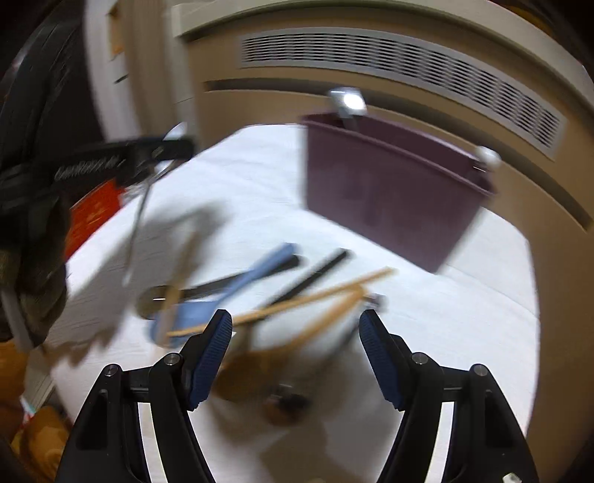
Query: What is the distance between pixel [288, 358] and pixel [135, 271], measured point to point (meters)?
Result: approx 0.183 meters
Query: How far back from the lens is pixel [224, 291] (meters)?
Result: I'd estimate 0.188 meters.
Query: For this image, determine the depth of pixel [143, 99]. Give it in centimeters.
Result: Looks like 39.0 centimeters.
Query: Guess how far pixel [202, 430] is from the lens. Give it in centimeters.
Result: I'd say 11.4 centimeters.
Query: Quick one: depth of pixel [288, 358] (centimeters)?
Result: I'd estimate 15.4 centimeters.
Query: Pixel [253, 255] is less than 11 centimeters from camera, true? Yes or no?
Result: No.
